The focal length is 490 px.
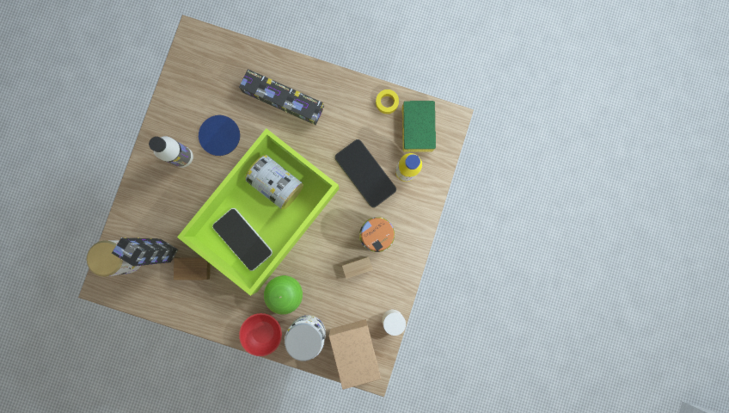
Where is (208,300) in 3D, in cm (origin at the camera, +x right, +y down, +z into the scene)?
(-35.3, 21.3, 111.3)

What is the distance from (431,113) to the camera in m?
1.118

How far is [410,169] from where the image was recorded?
1.017 meters

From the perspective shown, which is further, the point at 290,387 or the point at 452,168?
the point at 290,387

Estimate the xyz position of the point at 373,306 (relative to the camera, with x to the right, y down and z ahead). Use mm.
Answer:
(21, 228, 1121)

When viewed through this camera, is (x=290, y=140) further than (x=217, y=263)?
Yes

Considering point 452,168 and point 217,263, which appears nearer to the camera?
point 217,263

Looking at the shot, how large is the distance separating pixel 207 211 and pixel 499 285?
1.169m

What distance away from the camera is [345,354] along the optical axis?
1024 mm

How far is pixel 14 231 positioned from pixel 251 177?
127.9 cm

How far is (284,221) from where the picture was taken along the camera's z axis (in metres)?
1.128

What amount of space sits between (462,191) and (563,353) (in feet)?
2.305

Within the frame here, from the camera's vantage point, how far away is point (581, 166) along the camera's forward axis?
6.143 feet

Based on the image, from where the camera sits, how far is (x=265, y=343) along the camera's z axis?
110.4cm

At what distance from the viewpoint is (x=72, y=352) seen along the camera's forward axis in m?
1.774

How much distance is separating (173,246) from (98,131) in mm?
984

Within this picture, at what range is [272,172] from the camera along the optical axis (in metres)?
1.064
